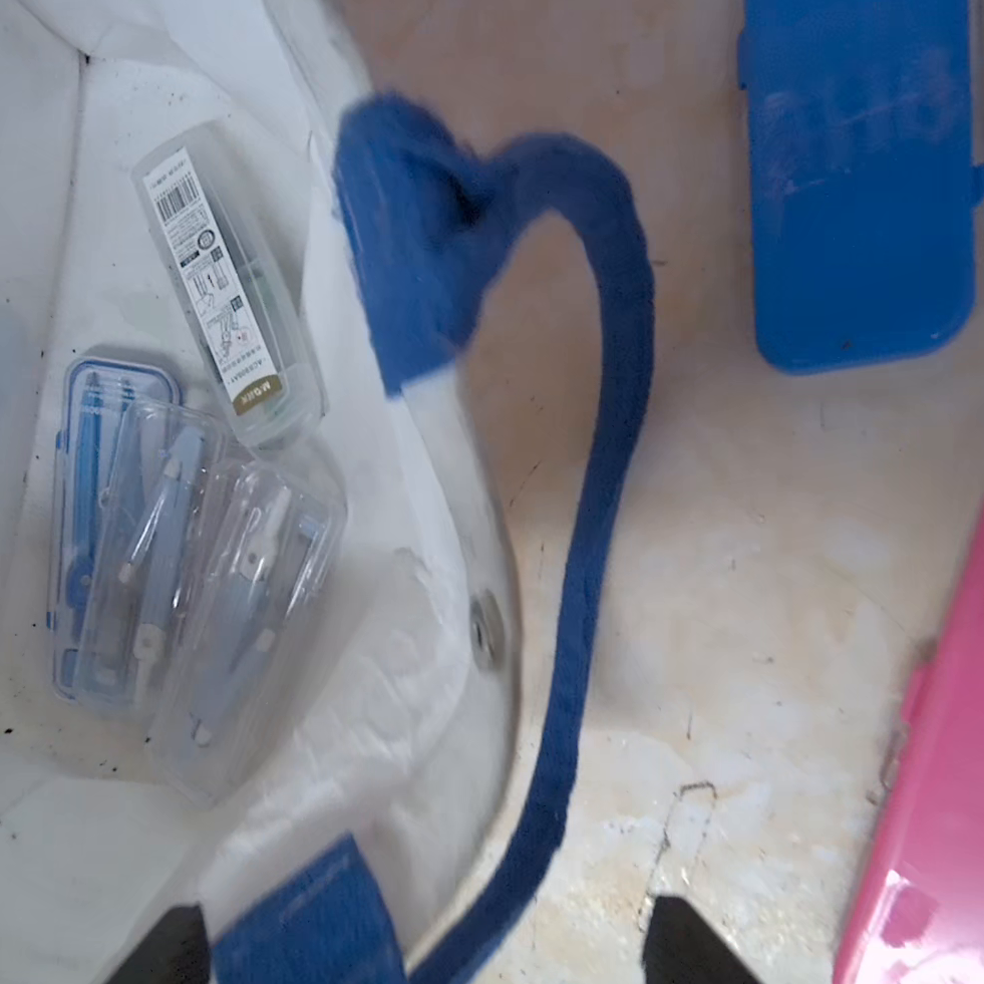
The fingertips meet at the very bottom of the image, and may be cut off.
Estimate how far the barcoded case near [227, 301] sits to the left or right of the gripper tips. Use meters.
Roughly 0.074 metres to the left for the barcoded case near [227, 301].
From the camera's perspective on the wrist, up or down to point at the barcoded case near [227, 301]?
Should be up.
